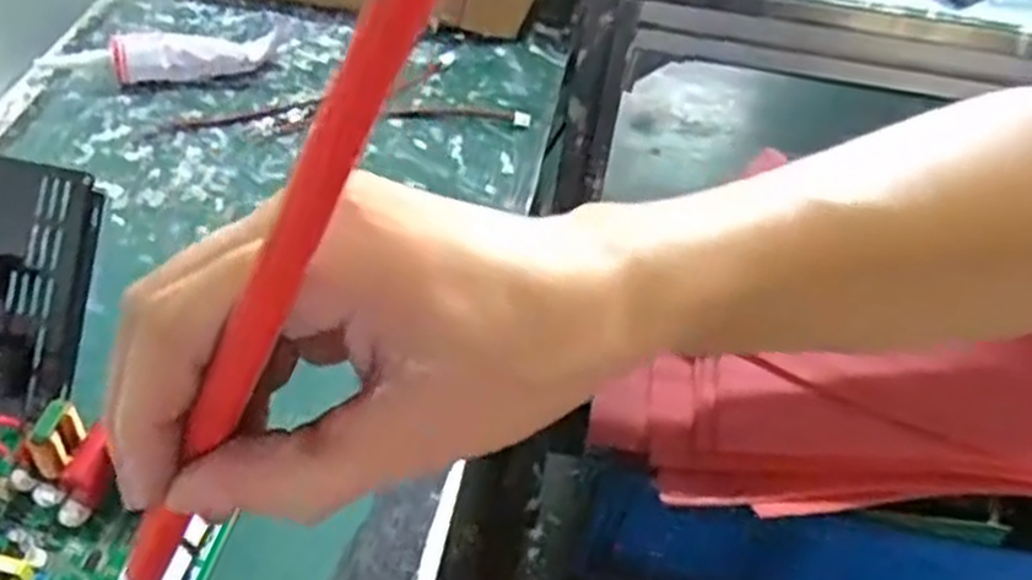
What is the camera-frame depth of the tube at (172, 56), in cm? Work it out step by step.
Opposite edges: (35, 64), (275, 52)
True size across the view ~ 13.2 cm
Size in the image = sqrt((275 - 35)**2 + (64 - 52)**2) = 240 px
Focal length ~ 910 px
Distance = focal length * true size / size in the image = 910 * 13.2 / 240 = 50.0 cm
